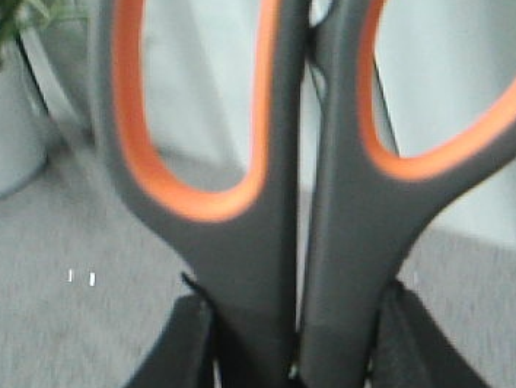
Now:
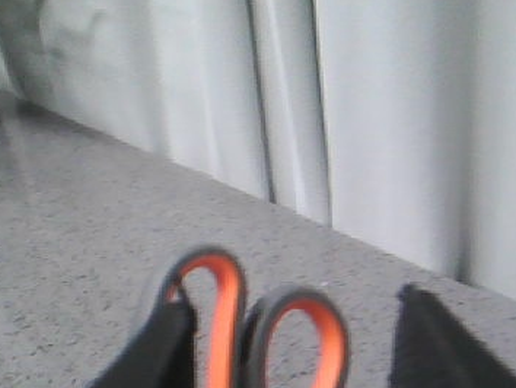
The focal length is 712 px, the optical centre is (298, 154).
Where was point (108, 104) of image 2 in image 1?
[171, 120]
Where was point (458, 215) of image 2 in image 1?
out of view
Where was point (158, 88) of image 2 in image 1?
[217, 100]
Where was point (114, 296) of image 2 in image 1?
hidden
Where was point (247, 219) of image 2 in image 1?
hidden
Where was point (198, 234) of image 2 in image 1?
hidden
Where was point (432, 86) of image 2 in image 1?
[495, 71]
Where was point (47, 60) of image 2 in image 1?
hidden
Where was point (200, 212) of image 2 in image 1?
hidden
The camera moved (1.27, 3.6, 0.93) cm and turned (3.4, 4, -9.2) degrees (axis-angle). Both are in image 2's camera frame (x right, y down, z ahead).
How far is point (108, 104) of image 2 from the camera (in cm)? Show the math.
Same point in image 1: (171, 120)
Lens distortion: small
Without the rotation = (171, 120) rotated by (-3.4, -4, 9.2) degrees = (123, 138)
Parallax in y = 138 - 104 = 34 px
Pixels from centre = 138 - 154 = -16 px
Depth = (focal length · move down - pixels from centre · move ahead) / parallax = (712 · 3.6 - (-16) · 0.93) / 34 = (2563.2 - (-14.88)) / 34 = 2578.08 / 34 = 75.8 cm
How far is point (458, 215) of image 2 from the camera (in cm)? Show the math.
Same point in image 1: out of view, so can't triangulate
Depth by eye ≈ 49.0 cm
